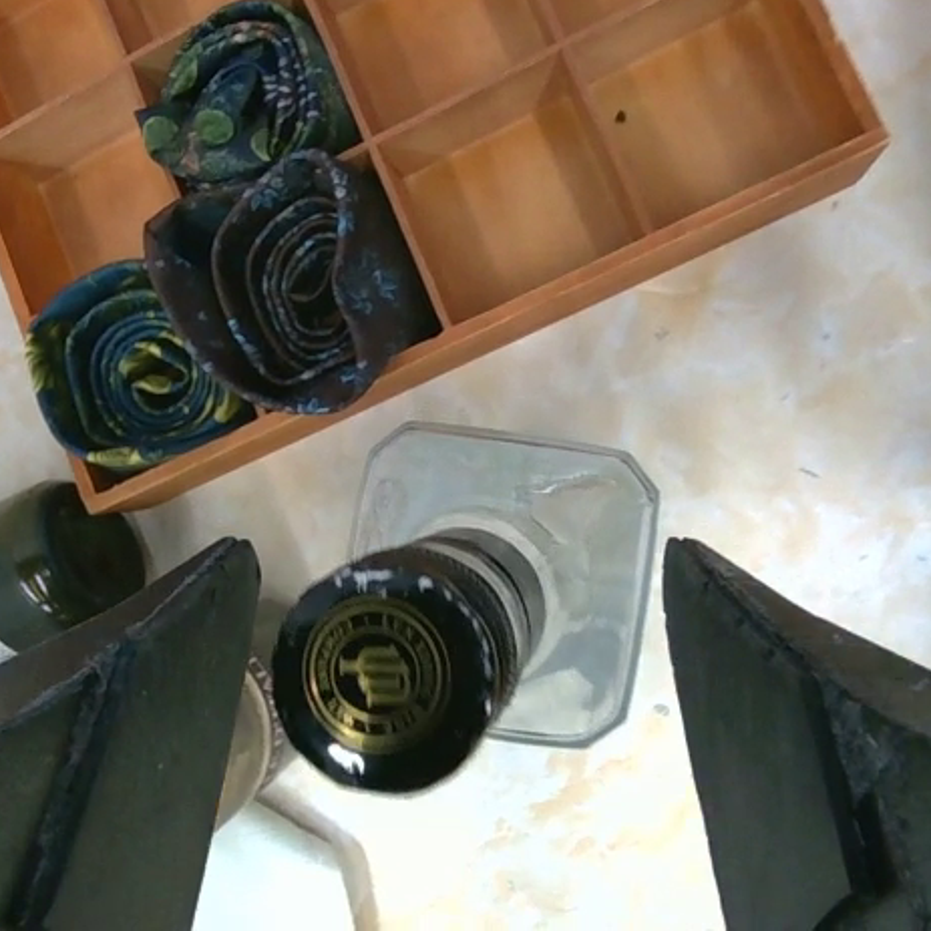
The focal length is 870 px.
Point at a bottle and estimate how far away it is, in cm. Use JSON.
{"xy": [411, 630], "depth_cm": 10.2}
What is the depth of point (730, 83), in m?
0.360
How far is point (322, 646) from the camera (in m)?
0.104
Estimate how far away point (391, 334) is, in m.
0.333
